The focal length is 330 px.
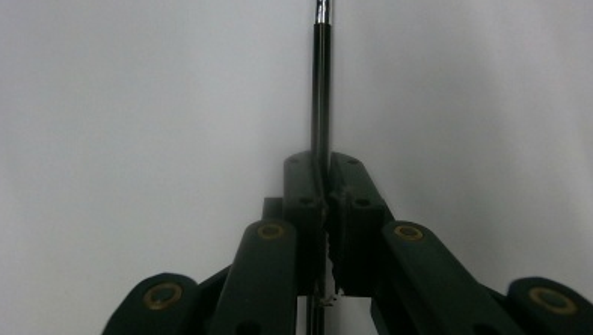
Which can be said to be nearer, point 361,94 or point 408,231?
point 408,231

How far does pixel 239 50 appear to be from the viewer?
11.1cm

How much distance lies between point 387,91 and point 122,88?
0.297 feet

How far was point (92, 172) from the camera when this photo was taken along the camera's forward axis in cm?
11.0

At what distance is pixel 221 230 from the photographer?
0.110 metres

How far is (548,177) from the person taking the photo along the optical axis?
0.112m

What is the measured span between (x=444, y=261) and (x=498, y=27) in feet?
0.297

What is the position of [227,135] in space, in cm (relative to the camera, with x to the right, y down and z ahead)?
(-2.4, -1.1, 11.1)

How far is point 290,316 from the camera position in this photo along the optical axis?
52 mm

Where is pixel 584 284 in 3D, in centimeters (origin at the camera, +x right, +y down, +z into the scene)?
(9.5, 3.9, 11.1)

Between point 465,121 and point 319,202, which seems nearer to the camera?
point 319,202

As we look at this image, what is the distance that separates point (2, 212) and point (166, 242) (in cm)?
5.9

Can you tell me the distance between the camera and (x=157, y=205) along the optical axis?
4.34 inches

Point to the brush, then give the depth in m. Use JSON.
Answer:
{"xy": [320, 76], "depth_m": 0.111}

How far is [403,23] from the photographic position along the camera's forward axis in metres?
0.112

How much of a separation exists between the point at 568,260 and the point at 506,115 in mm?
52

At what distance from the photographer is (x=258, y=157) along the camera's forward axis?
0.111 metres
